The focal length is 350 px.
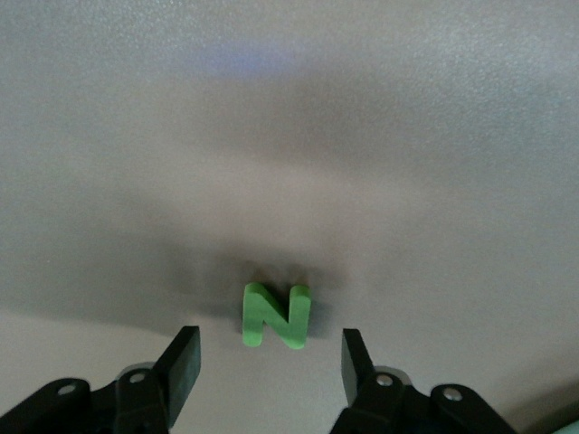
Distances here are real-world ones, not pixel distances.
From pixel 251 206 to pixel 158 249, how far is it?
0.045m

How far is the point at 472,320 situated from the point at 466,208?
0.062 meters

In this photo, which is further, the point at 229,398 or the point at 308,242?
the point at 229,398

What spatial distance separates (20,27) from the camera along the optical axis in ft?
0.372

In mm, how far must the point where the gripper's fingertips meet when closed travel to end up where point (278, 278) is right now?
37

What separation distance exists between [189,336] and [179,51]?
0.108 meters

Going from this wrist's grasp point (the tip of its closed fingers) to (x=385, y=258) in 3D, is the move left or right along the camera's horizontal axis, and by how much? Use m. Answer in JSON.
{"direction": "right", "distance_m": 0.051}

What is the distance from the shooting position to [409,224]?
0.146m

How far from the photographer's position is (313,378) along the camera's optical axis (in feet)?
0.608

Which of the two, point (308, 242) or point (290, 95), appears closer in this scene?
point (290, 95)

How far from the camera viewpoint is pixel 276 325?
0.158m

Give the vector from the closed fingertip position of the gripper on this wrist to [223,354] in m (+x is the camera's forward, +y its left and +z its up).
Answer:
(0.013, 0.024, -0.006)

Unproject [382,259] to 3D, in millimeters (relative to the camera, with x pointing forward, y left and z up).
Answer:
(153, -39, -17)

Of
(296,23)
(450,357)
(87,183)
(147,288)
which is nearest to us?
(296,23)

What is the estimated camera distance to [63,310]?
0.164m

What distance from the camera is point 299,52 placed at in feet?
0.385

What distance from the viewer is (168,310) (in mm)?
165

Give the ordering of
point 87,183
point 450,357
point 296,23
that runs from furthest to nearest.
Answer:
1. point 450,357
2. point 87,183
3. point 296,23

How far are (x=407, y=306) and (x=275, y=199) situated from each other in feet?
0.268

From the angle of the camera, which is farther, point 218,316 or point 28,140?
point 218,316

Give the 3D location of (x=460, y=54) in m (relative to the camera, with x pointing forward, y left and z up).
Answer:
(0.118, -0.057, 0.056)

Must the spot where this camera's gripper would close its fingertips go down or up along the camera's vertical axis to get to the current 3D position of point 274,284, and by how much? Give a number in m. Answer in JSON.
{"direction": "up", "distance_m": 0.034}

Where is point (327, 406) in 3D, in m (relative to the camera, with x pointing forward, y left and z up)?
(0.195, -0.019, -0.104)

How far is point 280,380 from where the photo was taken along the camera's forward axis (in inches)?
7.31

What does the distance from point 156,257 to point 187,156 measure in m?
0.048

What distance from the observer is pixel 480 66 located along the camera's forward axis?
11.9 cm
